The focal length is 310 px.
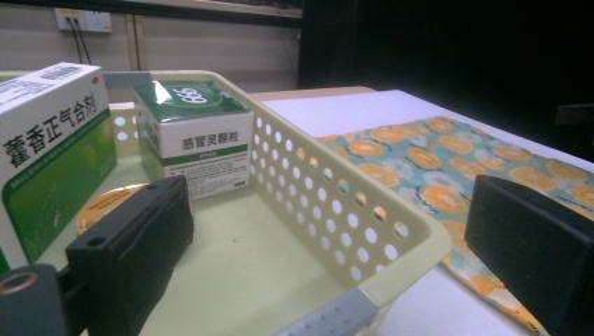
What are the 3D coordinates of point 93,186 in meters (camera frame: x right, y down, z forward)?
(-0.167, 0.015, 0.247)

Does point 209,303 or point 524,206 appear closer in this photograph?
point 524,206

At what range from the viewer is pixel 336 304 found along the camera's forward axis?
9.8cm

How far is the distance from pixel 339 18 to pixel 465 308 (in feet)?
5.058

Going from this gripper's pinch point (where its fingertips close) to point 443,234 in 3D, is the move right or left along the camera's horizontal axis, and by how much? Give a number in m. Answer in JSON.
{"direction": "right", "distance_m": 0.059}

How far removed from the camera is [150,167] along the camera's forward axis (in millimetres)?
265

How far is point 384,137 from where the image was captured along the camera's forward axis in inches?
17.23

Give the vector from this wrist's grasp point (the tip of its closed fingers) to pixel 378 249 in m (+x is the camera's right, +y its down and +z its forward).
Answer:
(0.037, 0.040, 0.061)

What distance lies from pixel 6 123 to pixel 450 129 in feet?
1.779

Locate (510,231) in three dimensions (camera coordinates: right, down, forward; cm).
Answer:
(5.4, 1.6, 7.6)

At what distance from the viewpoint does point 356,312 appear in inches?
3.83

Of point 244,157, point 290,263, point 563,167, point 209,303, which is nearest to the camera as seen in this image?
point 209,303

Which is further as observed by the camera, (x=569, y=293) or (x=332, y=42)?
(x=332, y=42)

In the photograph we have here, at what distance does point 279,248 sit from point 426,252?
123 millimetres

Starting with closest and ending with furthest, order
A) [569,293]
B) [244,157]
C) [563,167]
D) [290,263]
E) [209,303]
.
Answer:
[569,293]
[209,303]
[290,263]
[244,157]
[563,167]

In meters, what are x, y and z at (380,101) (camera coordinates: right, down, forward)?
(0.165, -0.133, 0.603)

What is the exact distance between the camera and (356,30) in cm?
147.6

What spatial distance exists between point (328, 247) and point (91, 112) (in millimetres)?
210

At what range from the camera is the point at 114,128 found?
0.292 metres

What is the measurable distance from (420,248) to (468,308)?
0.121 m

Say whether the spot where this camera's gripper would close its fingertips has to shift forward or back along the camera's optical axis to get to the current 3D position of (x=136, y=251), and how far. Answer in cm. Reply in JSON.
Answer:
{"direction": "back", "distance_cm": 4.9}

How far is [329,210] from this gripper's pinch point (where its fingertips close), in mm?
93

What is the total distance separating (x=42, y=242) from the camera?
7.57 inches

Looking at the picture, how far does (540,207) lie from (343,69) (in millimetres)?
1625

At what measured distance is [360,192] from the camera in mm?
180

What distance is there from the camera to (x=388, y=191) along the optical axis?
0.168 metres

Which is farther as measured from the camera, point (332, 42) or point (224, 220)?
point (332, 42)
